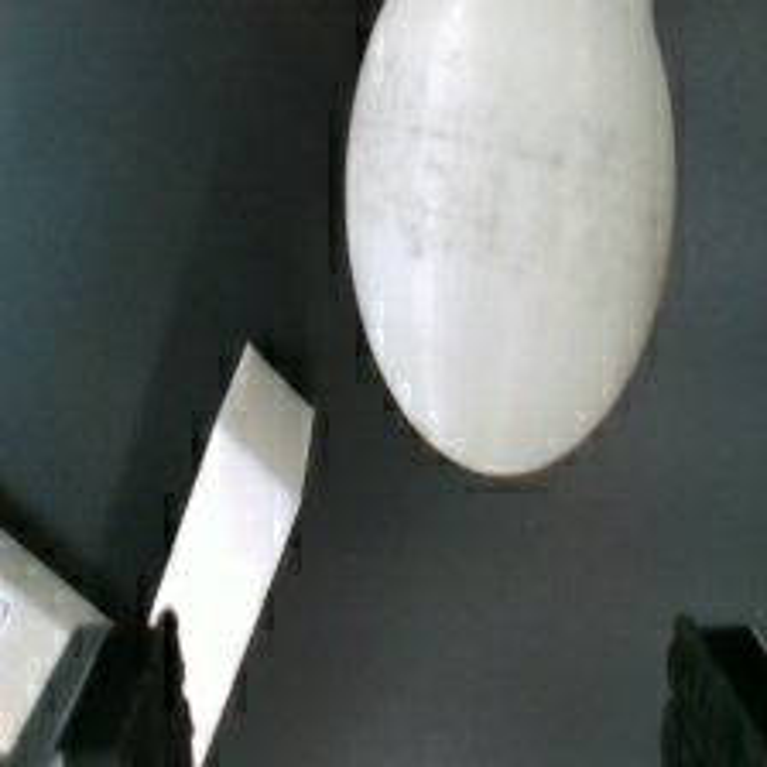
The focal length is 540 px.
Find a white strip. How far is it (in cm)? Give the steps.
Position in the image: (244, 498)
Edge pixels: (178, 541), (272, 573)
Apparent span = sqrt((272 - 178)^2 + (573 - 541)^2) = 99 px
Real span ≈ 2.1 cm
Distance = focal length * real span / apparent span = 540 * 2.1 / 99 = 11.5 cm
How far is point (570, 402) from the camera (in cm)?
8.8
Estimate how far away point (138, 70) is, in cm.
12.8
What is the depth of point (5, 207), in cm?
13.3
